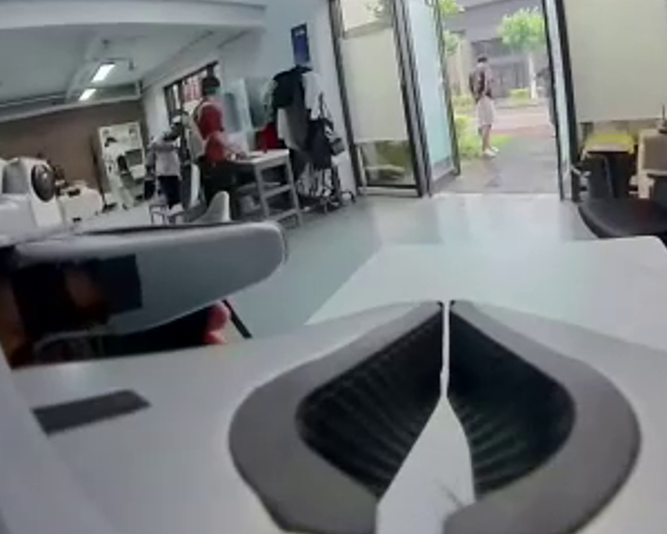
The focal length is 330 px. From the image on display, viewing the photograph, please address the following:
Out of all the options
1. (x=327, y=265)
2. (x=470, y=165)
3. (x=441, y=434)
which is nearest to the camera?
(x=441, y=434)

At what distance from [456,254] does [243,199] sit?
322.3 cm

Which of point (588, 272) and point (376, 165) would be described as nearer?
point (588, 272)

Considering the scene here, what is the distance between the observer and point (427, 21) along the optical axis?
9.531ft

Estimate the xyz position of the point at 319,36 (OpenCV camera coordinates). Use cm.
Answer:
(-31.3, -246.1, 321.6)

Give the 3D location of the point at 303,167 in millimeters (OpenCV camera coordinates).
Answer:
(-365, -1069, 3761)

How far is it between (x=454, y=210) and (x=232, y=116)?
320.3cm

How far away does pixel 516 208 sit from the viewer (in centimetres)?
267.2

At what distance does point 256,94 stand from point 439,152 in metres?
2.374

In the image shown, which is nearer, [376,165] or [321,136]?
[321,136]

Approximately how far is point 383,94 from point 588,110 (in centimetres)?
217.8

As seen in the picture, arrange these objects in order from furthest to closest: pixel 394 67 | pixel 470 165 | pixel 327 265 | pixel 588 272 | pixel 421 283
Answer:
1. pixel 470 165
2. pixel 394 67
3. pixel 327 265
4. pixel 421 283
5. pixel 588 272

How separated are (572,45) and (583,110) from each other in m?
0.572

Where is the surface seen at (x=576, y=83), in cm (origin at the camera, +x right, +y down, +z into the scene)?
(192.4, -138.2, 192.0)

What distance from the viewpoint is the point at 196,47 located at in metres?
4.831

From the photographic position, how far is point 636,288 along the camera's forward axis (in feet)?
1.510

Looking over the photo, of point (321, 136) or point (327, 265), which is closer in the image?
point (327, 265)

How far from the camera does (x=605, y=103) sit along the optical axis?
1.848 meters

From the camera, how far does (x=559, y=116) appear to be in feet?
7.043

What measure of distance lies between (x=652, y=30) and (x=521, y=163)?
193.4 cm

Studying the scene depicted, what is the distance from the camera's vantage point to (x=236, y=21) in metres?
3.523

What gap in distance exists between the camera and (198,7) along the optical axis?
319.4 centimetres

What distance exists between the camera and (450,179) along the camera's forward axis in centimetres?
371.1
